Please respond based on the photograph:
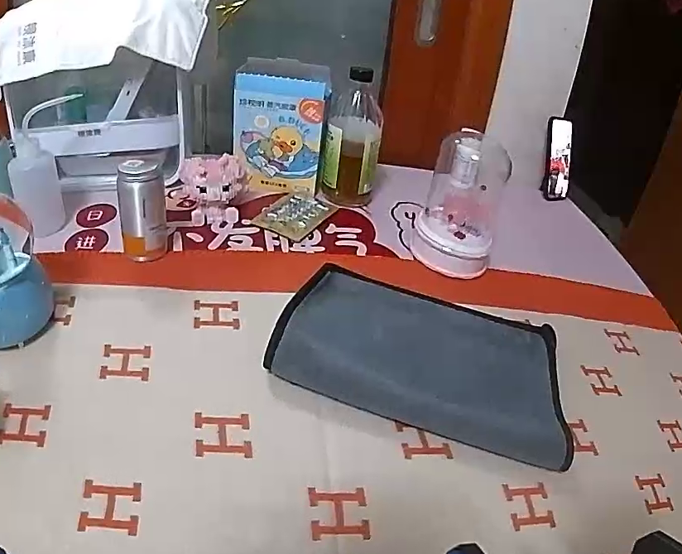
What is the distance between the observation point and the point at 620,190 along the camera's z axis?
2.799 m

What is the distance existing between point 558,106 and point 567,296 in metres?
0.422

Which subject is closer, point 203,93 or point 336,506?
point 336,506

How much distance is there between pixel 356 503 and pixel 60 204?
51.8 cm

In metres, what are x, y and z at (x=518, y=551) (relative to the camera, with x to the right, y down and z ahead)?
(0.157, 0.207, 0.356)

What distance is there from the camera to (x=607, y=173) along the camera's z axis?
2890 millimetres

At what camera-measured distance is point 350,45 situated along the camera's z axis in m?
0.821

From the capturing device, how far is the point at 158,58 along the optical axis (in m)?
0.555

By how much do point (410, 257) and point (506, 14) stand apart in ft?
1.605

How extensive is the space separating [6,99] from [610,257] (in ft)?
3.148

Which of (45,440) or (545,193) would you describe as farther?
(545,193)

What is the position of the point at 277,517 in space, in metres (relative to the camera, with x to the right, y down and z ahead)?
(-0.043, 0.175, 0.343)

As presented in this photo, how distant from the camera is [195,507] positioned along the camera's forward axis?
33.5 centimetres

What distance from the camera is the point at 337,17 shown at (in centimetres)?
78.4

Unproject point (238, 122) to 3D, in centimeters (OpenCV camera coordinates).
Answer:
(-13.0, -21.9, 68.3)

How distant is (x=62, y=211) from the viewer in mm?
597

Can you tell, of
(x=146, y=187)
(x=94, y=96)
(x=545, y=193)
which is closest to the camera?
(x=146, y=187)

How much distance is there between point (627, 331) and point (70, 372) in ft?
2.283

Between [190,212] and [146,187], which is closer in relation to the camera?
[146,187]

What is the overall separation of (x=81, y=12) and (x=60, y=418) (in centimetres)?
50.7

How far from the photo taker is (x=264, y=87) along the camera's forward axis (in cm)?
65.0

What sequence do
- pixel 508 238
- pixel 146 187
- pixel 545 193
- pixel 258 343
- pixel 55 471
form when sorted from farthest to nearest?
pixel 545 193 > pixel 508 238 > pixel 146 187 > pixel 258 343 > pixel 55 471

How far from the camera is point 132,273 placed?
1.769 feet
